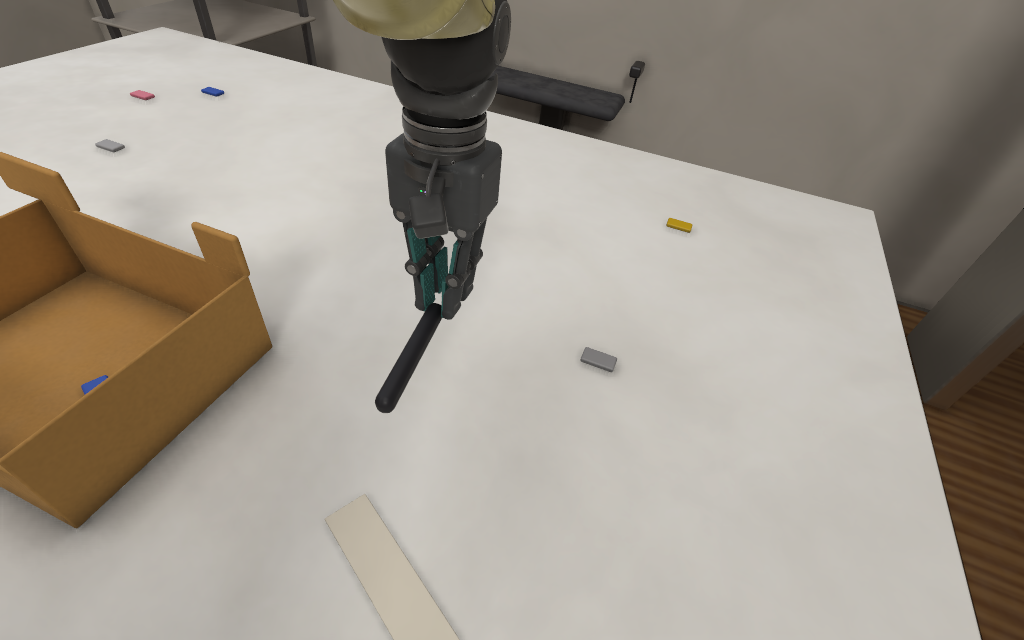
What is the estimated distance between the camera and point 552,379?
653mm

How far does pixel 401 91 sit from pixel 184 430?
445mm

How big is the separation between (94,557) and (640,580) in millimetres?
502

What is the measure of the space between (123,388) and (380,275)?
0.37m

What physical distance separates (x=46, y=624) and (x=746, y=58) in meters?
2.12

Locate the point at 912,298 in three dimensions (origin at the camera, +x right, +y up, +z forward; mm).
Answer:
(1611, 86, 2029)

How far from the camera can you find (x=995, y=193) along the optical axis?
5.606 feet

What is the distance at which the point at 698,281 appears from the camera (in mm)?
833

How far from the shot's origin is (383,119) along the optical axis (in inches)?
45.93

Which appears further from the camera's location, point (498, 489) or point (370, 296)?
point (370, 296)

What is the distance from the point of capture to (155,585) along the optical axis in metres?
0.44

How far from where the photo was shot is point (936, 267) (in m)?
1.92

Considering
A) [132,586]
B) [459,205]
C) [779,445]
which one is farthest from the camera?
[779,445]

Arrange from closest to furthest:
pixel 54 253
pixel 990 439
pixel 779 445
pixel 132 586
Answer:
pixel 132 586
pixel 779 445
pixel 54 253
pixel 990 439

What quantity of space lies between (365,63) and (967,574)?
9.047 feet

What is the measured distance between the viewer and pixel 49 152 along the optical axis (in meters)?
0.93

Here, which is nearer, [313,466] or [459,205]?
[459,205]

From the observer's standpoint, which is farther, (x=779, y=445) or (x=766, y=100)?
(x=766, y=100)

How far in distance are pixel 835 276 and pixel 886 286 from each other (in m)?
0.09

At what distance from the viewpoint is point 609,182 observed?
1.05 m

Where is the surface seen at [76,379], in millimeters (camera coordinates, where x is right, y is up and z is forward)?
(-502, -69, 581)

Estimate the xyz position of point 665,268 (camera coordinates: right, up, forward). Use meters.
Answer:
(0.259, 0.087, 0.850)

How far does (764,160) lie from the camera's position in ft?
6.29
